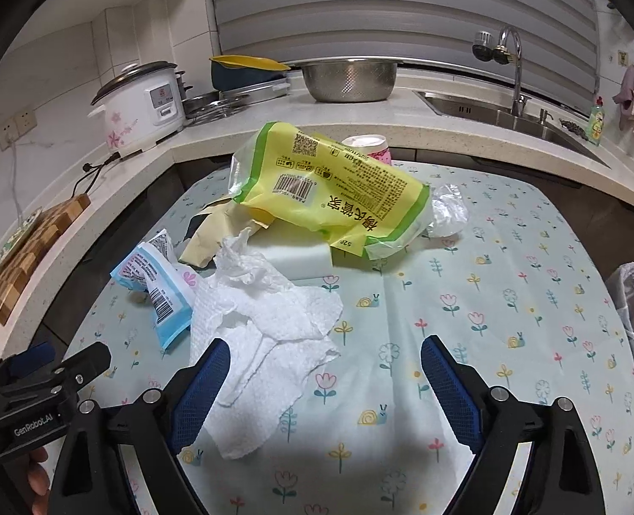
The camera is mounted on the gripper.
Input: Guess how far the paper towel at (266, 325) is from the lens.
Output: 19.3 centimetres.
Input: From the camera, how far is the spot at pixel (470, 315)?
Output: 19.1 centimetres.
Input: depth from camera for the yellow bag at (338, 190)
Output: 22.1 centimetres.
Input: Could you estimate how far the spot at pixel (335, 347) is from the camera?
Output: 18.9 centimetres.
Input: Work out how far the spot at pixel (299, 150) is from the camera's viewpoint.
Output: 20.4 centimetres.
